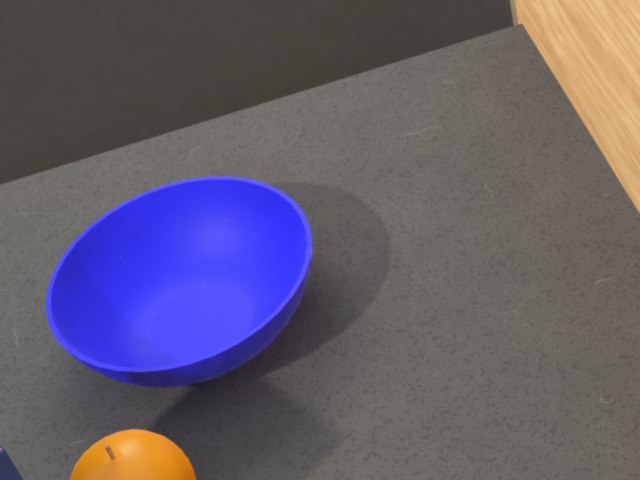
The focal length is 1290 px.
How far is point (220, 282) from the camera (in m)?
0.829
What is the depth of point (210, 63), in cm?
107.9
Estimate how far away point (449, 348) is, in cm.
74.7
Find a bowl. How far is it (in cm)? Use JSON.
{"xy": [182, 281], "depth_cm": 83.6}
